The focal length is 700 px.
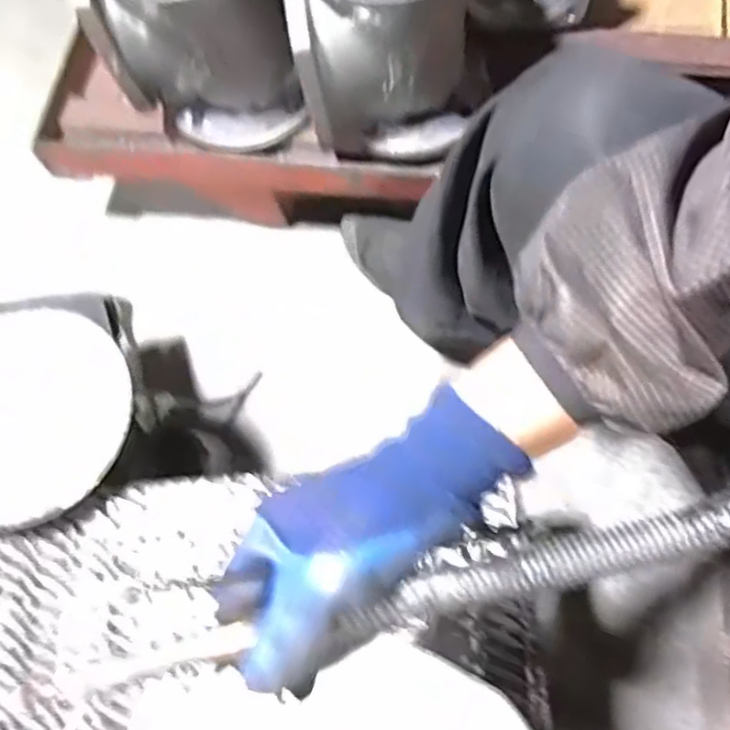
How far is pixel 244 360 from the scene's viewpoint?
819 millimetres

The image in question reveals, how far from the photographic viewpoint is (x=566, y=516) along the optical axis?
69.4 cm

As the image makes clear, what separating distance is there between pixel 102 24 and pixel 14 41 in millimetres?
519

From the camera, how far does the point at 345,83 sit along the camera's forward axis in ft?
2.197

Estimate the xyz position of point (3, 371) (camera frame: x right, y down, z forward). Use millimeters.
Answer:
(-273, 6, 568)

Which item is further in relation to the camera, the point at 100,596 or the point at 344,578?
the point at 100,596

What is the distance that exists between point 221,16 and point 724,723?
779mm

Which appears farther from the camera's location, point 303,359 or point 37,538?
point 303,359

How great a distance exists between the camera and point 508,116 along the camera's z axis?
35.3 centimetres

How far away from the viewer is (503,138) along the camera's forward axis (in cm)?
35.7

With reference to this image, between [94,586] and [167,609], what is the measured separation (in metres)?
0.062

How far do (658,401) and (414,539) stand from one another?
0.369 feet

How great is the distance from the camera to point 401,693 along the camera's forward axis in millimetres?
292

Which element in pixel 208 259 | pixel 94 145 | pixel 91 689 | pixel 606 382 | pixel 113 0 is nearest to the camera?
pixel 606 382

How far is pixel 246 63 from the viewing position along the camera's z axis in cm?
71.2

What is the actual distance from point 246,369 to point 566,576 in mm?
574

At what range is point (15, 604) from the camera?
0.543 m

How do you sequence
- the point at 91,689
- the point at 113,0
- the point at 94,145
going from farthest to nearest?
the point at 94,145 → the point at 113,0 → the point at 91,689

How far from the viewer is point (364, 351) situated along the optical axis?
0.780 metres

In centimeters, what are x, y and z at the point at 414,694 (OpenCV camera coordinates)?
(2.1, 13.9, 29.0)

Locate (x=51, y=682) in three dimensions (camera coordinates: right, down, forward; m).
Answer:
(-0.219, 0.226, 0.518)

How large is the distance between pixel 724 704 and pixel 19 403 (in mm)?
639

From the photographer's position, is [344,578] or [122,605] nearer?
[344,578]
